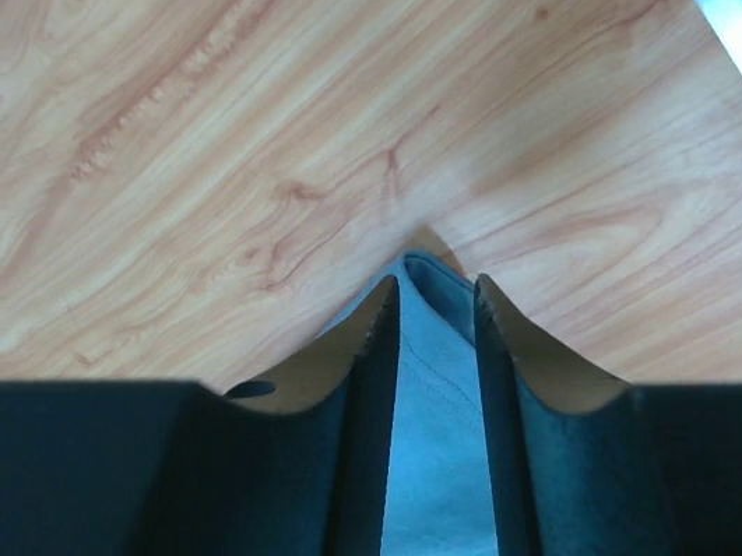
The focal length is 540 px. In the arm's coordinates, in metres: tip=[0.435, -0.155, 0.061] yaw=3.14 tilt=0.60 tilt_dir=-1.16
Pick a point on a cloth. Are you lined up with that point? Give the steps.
Cloth: at (439, 507)
Going straight down, the gripper lands at: (470, 240)
Gap right in the picture: about -0.011 m
Gap up in the picture: about -0.120 m
Picture right, in the arm's axes = (cos(yaw), sin(yaw)) = (cos(3.14), sin(3.14)) = (-1.000, 0.002)
Picture up, in the arm's axes = (-sin(yaw), cos(yaw)) = (-0.002, -1.000)
Move = gap right * picture right + gap up * picture up = -0.011 * (-1.000, 0.002) + (-0.120) * (-0.002, -1.000) = (0.011, 0.120) m
New position = tip + move = (0.435, -0.155) + (0.011, 0.120) = (0.446, -0.035) m
Length of the move = sqrt(0.011^2 + 0.120^2) = 0.121 m
Lined up (within 0.02 m)? 0.121 >= 0.02, so no
